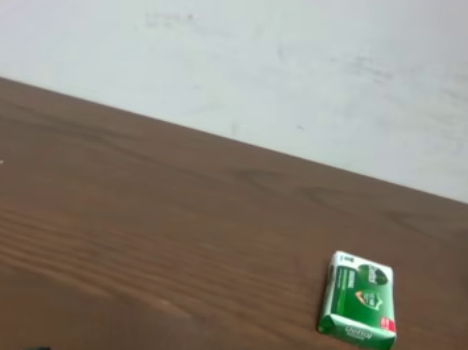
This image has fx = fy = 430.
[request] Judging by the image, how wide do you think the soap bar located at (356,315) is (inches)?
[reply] 2.2 inches
